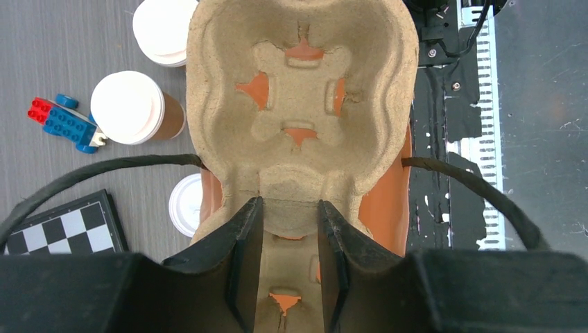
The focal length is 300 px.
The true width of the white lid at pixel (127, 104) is 8.9cm.
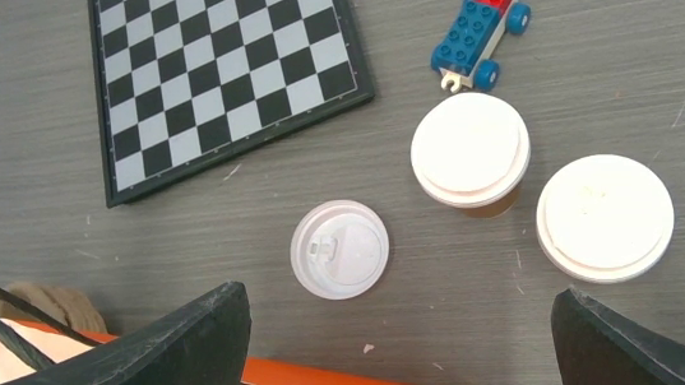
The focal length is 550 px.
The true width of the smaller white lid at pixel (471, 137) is 8.9cm.
